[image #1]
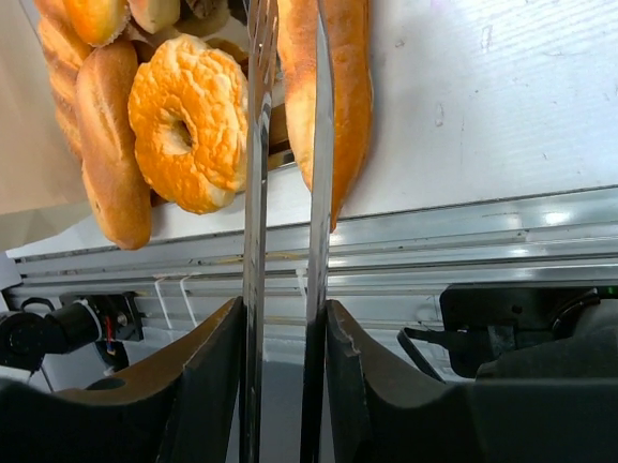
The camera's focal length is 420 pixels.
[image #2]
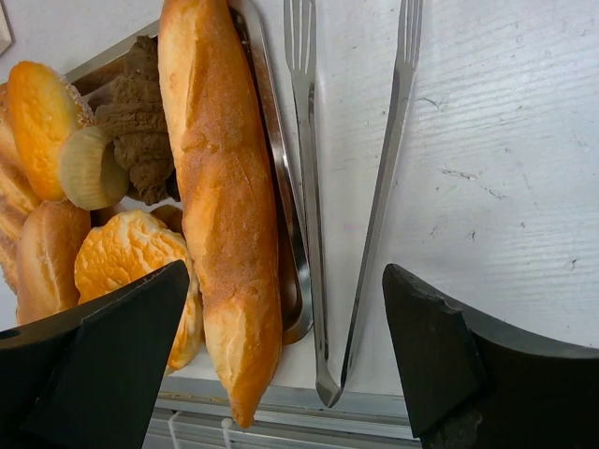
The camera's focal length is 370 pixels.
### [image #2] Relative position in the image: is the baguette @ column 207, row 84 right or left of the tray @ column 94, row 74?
right

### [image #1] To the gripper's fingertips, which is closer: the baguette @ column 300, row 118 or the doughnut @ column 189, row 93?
the baguette

